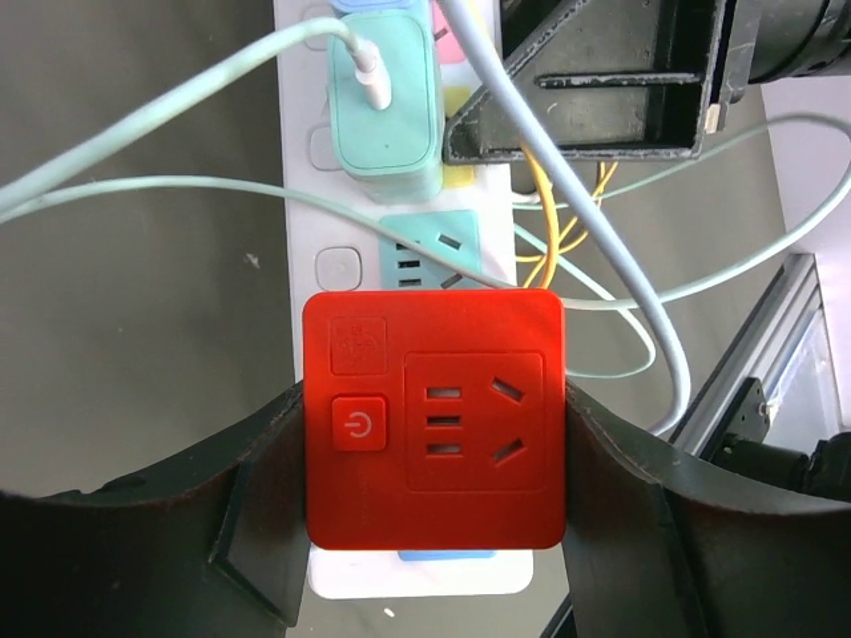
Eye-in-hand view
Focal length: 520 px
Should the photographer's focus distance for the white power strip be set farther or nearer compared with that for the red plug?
Farther.
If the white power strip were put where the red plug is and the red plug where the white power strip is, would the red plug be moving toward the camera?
No.
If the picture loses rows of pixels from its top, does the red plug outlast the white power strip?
Yes.
